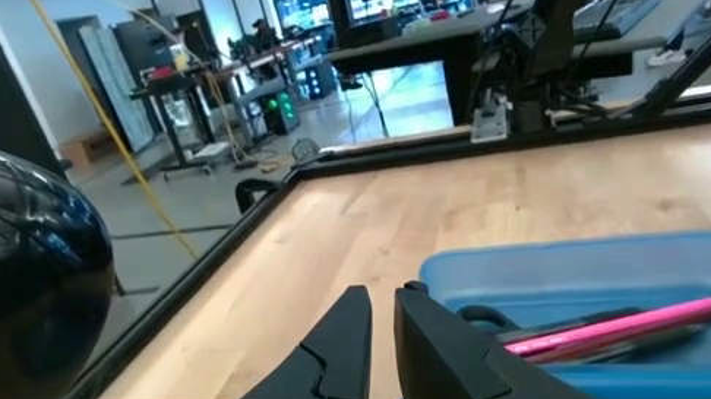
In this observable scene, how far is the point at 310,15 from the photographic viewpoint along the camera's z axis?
497.5 cm

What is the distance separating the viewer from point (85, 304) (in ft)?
0.61

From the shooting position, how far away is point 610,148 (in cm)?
61.6

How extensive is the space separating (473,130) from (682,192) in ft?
0.98

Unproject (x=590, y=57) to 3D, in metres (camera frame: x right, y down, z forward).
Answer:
(0.421, -0.254, 0.880)

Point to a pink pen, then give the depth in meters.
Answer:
[621, 328], 0.306 meters

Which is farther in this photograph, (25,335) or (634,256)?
(634,256)

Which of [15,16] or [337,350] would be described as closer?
[337,350]

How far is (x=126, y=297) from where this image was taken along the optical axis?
2.50m

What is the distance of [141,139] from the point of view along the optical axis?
502.7 centimetres

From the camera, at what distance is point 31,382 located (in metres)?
0.17

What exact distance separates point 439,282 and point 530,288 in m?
0.07

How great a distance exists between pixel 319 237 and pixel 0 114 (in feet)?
7.17

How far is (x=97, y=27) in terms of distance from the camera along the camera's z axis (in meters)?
4.62

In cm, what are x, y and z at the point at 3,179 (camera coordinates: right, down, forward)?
(-14.1, -0.8, 18.1)

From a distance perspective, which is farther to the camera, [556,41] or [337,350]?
[556,41]

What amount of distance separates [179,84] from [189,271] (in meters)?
4.21

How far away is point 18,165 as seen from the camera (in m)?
0.19
